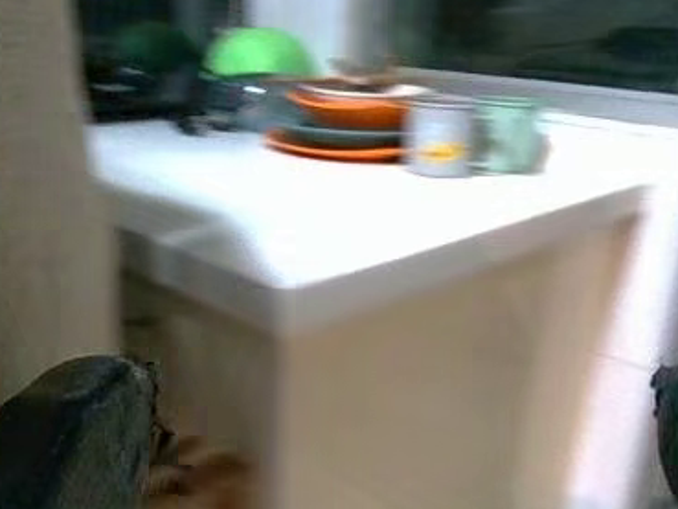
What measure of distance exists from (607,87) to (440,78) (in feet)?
0.684

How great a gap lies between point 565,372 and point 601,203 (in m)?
0.199

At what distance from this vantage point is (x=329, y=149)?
84.8 centimetres

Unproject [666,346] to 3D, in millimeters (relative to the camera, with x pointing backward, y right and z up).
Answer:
(-875, 393, -111)

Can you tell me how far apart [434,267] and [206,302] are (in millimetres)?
188

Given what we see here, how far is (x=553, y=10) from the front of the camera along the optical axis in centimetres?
101.2

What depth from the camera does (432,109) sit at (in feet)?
2.642

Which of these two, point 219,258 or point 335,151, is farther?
point 335,151

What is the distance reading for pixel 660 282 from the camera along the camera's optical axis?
0.869 meters

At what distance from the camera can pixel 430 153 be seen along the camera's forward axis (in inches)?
31.76

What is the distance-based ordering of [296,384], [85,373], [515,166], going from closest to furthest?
1. [85,373]
2. [296,384]
3. [515,166]

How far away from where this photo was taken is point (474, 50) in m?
1.073

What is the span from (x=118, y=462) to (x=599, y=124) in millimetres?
892

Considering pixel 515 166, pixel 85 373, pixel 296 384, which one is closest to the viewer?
pixel 85 373

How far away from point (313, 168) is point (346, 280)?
344mm

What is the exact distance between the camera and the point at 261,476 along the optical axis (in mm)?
521

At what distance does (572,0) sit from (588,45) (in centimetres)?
6.3

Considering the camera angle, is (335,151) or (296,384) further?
(335,151)

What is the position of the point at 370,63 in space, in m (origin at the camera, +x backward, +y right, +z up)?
(-1.124, 0.047, 0.280)

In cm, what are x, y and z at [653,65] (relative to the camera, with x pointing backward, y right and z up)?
(-95.3, 40.0, 23.9)

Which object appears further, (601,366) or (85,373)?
(601,366)

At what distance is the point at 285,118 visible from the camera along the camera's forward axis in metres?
0.887

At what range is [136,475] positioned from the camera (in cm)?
8.7
